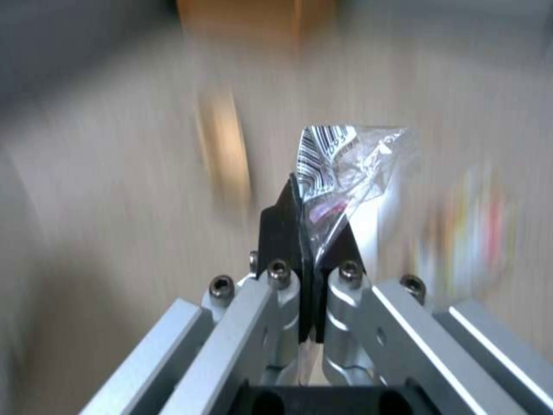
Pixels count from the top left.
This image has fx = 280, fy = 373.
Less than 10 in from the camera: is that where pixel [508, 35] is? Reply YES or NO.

NO.

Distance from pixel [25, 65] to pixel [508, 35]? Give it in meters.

Straight line: 1.115 m.

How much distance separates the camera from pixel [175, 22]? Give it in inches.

It's about 34.1 in away.

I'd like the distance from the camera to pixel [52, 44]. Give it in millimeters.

Pixel [52, 44] sits about 594 mm away.

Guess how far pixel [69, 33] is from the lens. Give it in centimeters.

I'd say 61.9 cm.

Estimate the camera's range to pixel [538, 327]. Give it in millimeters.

About 325 mm.

